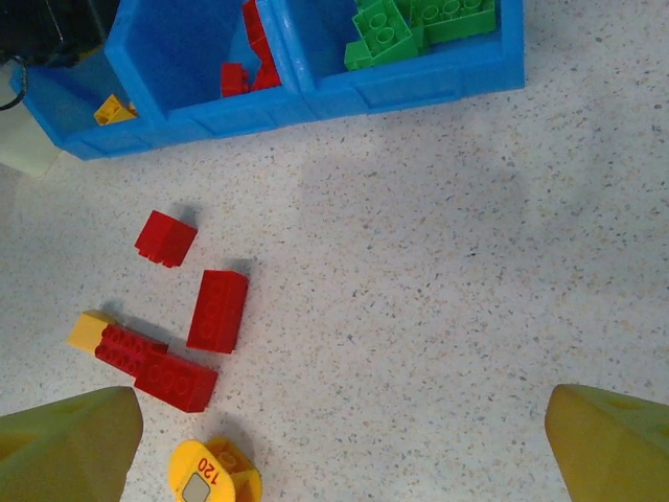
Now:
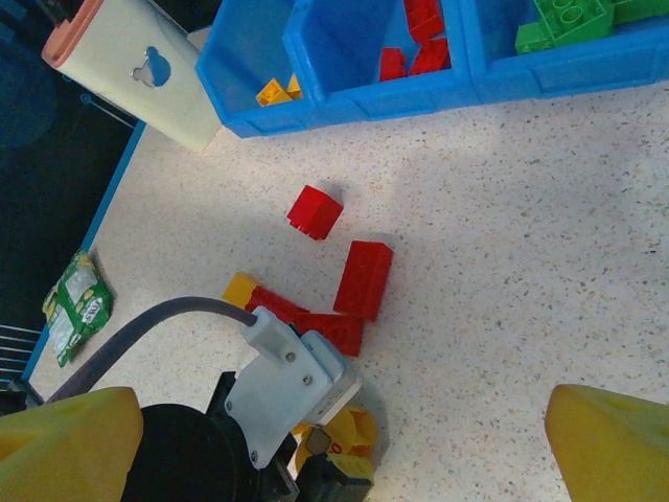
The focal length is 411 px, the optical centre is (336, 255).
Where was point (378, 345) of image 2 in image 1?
[239, 373]
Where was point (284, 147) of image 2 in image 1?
[134, 169]
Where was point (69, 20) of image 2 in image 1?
out of view
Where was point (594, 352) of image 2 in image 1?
[432, 355]
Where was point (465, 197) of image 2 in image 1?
[313, 212]
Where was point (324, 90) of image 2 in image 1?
[162, 108]
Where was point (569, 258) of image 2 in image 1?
[406, 267]
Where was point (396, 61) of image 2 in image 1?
[238, 76]
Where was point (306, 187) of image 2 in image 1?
[153, 213]
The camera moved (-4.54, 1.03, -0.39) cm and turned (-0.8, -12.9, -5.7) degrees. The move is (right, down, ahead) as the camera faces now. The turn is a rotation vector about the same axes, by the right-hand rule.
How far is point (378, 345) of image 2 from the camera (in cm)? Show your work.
Same point in image 1: (239, 373)
Lens distortion: small
Without the rotation = (239, 373) rotated by (0.8, 12.9, 5.7) degrees = (323, 358)
Shift in x = 323 - 378 = -55 px
Pixels from centre = 323 - 336 = -13 px
Depth = (focal length · move right - pixels from centre · move ahead) / shift = (411 · (-4.54) - (-13) · (-0.39)) / (-55) = (-1865.94 - 5.07) / (-55) = -1871.01 / (-55) = 34.0 cm
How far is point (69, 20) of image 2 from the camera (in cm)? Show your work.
Same point in image 1: out of view, so can't triangulate
Depth ≈ 50.0 cm
